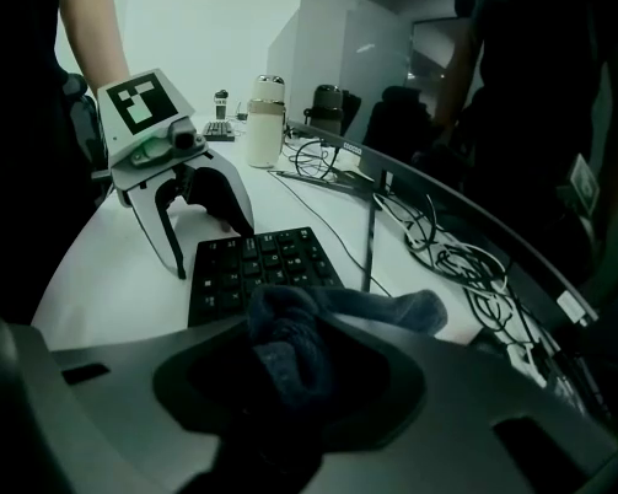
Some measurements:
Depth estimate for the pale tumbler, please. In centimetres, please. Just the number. 34.4
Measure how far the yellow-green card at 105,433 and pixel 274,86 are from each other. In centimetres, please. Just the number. yellow-green card not found
